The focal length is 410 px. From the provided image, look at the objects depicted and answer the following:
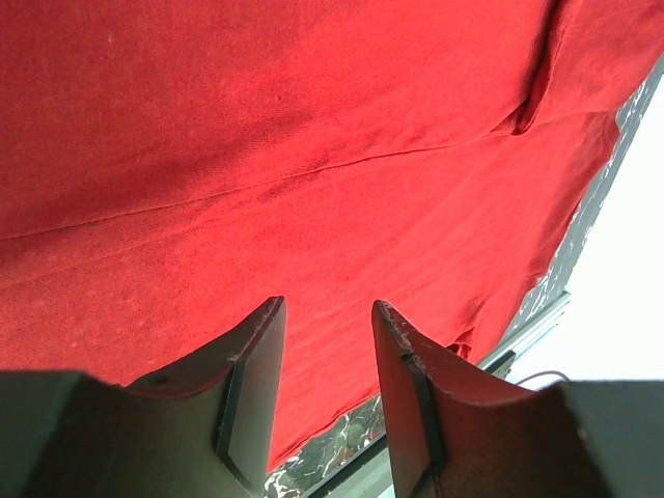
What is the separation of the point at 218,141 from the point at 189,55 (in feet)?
0.114

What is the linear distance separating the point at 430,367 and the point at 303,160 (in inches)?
5.70

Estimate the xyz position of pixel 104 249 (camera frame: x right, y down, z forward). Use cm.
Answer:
(-9.1, -0.1, 15.9)

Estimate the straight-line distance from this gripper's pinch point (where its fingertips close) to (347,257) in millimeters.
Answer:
123

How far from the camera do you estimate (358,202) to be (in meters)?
0.250

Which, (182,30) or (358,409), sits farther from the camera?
(358,409)

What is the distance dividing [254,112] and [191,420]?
15.0 cm

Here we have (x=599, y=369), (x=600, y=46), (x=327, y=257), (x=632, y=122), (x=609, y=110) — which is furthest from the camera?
(x=599, y=369)

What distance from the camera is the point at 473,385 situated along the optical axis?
0.070 meters

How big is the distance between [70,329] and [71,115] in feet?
0.297

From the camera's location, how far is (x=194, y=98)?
156mm

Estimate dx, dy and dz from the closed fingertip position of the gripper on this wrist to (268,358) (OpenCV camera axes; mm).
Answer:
(-15, 9, -42)

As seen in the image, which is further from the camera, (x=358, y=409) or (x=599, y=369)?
(x=599, y=369)

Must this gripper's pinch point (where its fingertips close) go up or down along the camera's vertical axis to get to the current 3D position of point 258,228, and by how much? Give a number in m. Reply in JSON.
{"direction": "up", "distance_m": 0.032}

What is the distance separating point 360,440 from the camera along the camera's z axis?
1.453 ft

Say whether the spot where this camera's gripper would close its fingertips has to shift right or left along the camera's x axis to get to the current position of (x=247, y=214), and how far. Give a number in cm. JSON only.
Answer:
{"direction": "left", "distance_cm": 4.1}

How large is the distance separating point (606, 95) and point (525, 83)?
0.522ft

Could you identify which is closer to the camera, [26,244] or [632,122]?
[26,244]

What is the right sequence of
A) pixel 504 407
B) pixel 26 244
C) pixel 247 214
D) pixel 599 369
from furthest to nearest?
pixel 599 369, pixel 247 214, pixel 26 244, pixel 504 407

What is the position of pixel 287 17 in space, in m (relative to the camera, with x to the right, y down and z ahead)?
(-0.019, -0.096, 0.164)

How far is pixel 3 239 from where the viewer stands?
5.36 inches

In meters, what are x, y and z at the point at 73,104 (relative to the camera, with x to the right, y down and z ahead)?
(-0.087, -0.050, 0.133)

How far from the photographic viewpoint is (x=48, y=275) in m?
0.157

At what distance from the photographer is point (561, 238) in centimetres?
52.9

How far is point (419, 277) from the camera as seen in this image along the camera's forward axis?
13.75 inches

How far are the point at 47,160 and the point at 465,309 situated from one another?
16.09 inches

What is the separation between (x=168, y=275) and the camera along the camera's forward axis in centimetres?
18.9
